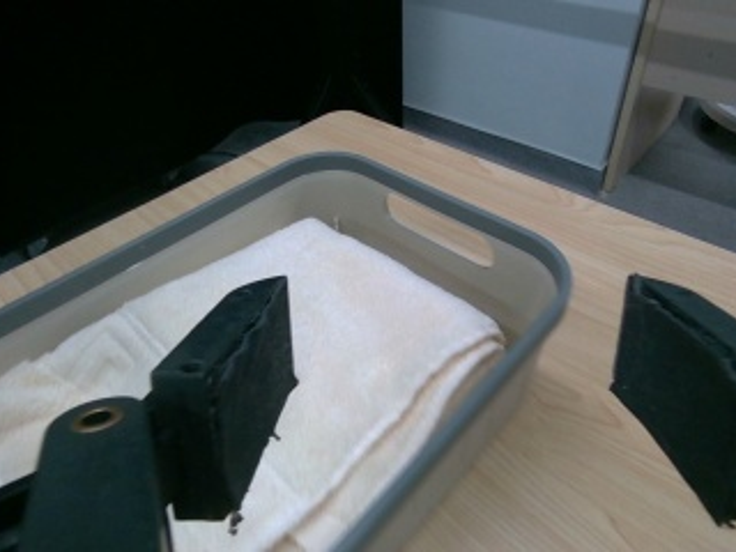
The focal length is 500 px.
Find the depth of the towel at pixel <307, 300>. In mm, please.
268 mm
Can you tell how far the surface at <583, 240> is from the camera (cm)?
37.3 cm
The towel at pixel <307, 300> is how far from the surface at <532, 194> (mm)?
249 mm
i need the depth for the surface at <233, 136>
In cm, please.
121.5 cm
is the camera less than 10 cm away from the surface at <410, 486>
no
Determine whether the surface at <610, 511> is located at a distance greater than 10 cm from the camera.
yes
